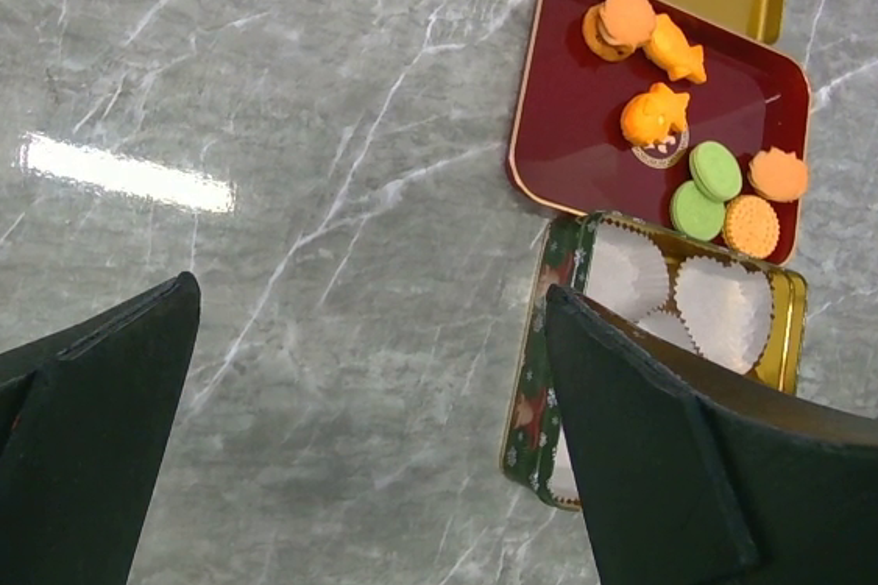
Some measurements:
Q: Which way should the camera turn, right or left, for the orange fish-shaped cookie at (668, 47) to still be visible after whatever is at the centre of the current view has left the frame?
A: right
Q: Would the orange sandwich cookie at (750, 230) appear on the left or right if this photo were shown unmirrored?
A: right
